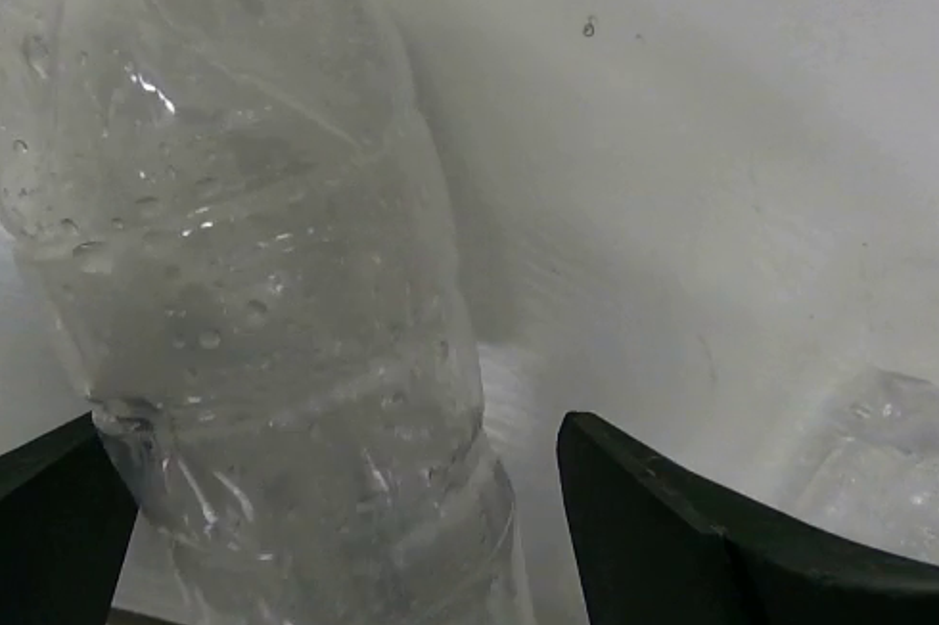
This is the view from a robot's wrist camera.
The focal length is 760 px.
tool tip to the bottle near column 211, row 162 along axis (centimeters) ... 0.9
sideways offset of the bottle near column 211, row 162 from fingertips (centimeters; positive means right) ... -1.9
